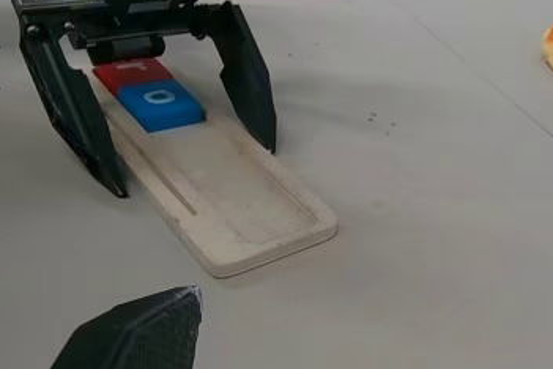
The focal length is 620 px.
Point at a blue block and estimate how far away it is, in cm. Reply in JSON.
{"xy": [163, 104], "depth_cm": 29.8}
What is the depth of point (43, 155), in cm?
26.8
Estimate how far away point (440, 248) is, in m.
0.274
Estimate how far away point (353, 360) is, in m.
0.217
